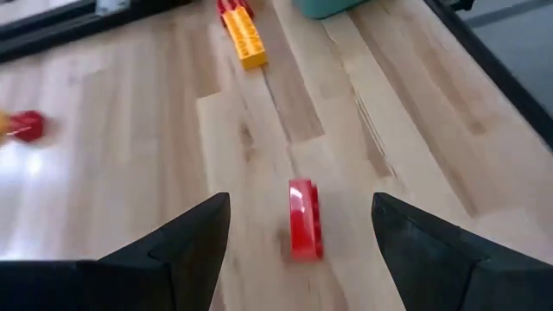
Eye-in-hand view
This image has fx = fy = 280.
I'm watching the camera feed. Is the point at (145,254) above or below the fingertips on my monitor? Below
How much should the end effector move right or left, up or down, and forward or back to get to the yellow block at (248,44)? Left 48 millimeters / up 70 millimeters / forward 274 millimeters
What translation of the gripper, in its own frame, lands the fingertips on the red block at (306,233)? Right 12 millimeters / down 77 millimeters / forward 93 millimeters
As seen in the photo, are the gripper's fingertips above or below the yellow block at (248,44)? Below
